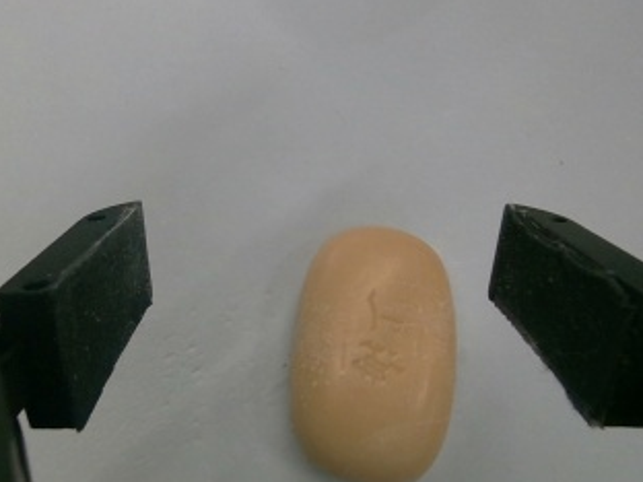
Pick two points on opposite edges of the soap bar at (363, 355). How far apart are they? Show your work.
Physical span: about 5.6 cm
Opposite edges: (292, 351), (454, 361)
Span in pixels = sqrt((454 - 292)^2 + (361 - 351)^2) = 162 px
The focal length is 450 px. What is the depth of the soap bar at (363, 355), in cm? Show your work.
Distance = focal length * physical span / span in pixels = 450 * 5.6 / 162 = 15.6 cm
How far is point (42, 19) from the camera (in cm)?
23.6
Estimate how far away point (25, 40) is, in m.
0.231
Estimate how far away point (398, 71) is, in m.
0.230
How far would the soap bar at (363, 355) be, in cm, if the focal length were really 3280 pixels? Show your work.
Distance = focal length * physical span / span in pixels = 3280 * 5.6 / 162 = 113.4 cm
